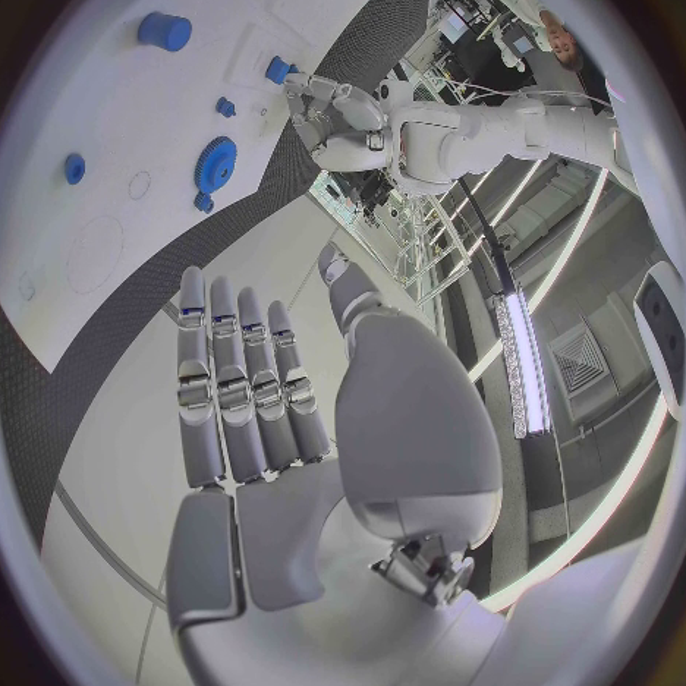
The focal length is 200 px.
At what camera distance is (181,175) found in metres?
0.14

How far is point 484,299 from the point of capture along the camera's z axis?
200.1cm

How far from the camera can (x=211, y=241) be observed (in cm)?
31.1

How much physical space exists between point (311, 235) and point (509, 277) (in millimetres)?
944

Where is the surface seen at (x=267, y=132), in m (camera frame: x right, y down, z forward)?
(-0.115, -0.263, 0.228)

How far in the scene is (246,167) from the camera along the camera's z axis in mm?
253

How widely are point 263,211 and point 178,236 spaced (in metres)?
0.31

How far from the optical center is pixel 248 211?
0.38 meters

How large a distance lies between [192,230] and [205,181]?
0.294 ft

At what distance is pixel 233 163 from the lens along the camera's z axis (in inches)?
7.54

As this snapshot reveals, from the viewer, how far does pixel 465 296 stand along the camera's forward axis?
2.27m

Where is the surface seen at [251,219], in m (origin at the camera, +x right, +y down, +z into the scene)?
(-0.227, -0.248, 0.426)

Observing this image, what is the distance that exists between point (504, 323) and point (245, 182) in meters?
0.73

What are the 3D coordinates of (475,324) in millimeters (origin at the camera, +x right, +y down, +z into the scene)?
(1527, -169, 1986)

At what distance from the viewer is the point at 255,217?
17.64 inches

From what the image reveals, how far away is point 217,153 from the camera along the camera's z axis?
0.531 feet

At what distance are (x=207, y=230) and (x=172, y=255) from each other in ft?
0.26

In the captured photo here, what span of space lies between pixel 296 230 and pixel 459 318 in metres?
2.07
